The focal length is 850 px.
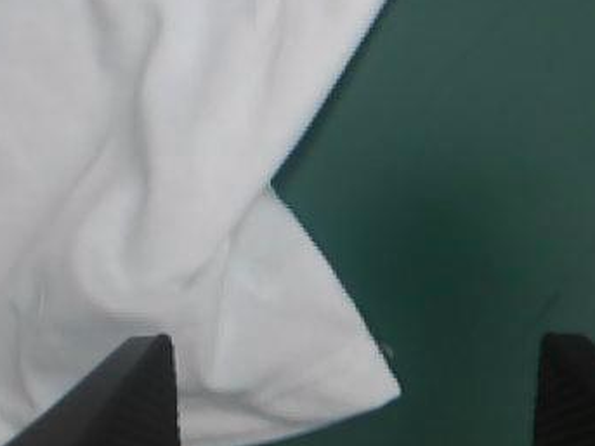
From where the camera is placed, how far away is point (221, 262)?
0.284 metres

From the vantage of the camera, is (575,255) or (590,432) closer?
(590,432)

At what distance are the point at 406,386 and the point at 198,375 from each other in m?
0.070

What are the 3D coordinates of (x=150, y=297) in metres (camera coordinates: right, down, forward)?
(-0.047, 0.024, 0.281)

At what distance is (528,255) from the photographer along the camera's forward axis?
27.9 cm

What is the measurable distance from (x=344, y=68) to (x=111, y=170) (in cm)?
8.5

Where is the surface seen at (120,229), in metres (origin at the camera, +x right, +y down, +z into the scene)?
(-0.058, 0.002, 0.285)

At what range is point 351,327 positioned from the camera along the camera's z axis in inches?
11.34

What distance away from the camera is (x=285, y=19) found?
0.284m

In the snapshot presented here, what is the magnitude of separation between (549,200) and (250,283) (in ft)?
0.336

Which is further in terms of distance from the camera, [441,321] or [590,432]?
[441,321]

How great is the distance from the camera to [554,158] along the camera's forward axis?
0.277 metres

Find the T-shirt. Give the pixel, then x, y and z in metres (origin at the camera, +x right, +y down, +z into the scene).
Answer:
[47,91], at (-0.086, -0.046, 0.299)

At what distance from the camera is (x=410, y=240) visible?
0.935ft

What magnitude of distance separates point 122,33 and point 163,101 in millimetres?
27

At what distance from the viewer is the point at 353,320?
0.288 meters

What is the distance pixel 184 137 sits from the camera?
0.282 m
